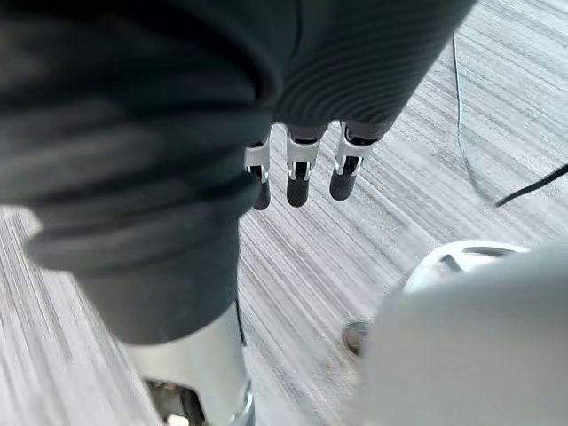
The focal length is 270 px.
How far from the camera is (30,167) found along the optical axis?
3.9cm

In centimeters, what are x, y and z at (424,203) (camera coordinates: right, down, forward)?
(30.5, -4.1, 55.4)

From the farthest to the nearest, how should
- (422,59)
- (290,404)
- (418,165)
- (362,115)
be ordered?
(418,165) → (290,404) → (362,115) → (422,59)

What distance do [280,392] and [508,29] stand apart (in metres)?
0.957

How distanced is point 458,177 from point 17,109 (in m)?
0.663

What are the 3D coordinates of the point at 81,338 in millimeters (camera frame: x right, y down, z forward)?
(-502, 295, 684)

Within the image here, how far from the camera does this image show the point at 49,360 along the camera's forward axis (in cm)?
69.3

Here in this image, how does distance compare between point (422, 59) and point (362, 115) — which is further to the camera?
point (362, 115)

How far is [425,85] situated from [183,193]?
755 millimetres

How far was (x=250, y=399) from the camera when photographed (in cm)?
7.5

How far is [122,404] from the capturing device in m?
0.602

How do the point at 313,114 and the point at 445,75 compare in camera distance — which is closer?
the point at 313,114

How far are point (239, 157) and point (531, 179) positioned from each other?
27.17 inches

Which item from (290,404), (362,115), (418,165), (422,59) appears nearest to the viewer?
(422,59)

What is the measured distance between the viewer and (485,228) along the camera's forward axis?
1.689 feet

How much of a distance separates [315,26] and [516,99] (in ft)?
2.489

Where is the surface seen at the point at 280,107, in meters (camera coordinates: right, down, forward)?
(0.001, -0.033, 0.076)

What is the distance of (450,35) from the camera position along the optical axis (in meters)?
0.069

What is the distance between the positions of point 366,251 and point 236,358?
528 mm

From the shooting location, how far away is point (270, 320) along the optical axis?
568 millimetres

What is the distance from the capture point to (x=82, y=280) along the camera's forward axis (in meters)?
0.049

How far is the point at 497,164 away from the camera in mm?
541

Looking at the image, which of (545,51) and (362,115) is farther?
(545,51)
